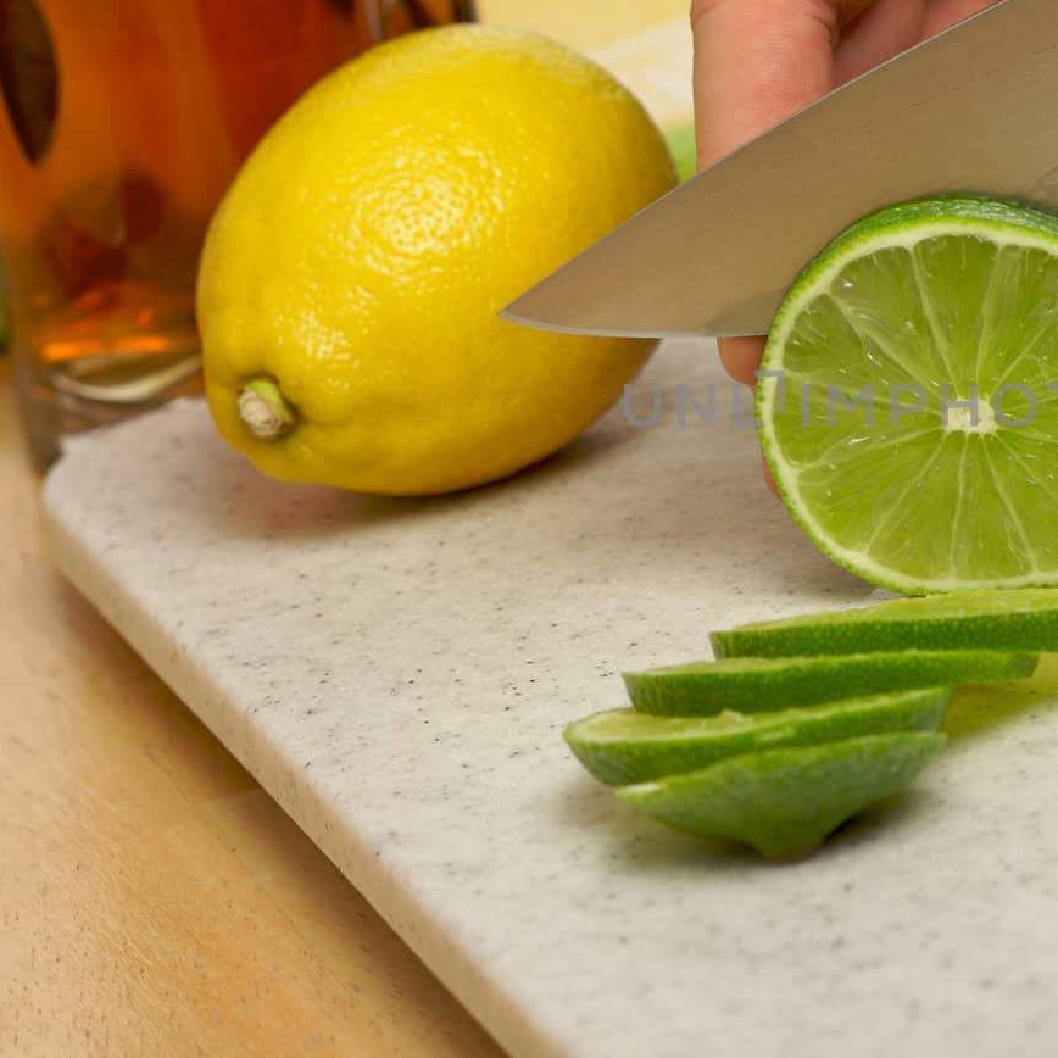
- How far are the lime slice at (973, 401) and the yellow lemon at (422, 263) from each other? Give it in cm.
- 8.0 cm
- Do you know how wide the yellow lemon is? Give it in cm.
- 5.9 cm
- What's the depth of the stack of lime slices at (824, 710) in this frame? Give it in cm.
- 38.9 cm
